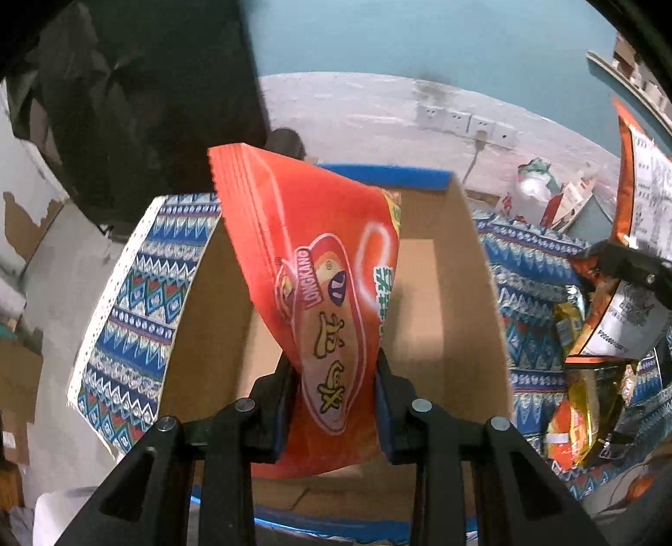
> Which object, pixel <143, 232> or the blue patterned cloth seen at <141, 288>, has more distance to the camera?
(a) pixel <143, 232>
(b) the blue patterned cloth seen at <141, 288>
(a)
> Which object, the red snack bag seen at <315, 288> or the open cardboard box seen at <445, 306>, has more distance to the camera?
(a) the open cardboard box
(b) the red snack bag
(a)
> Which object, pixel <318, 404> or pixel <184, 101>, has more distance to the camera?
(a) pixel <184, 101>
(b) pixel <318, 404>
(a)
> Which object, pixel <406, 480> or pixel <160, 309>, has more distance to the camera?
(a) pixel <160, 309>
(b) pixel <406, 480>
(a)
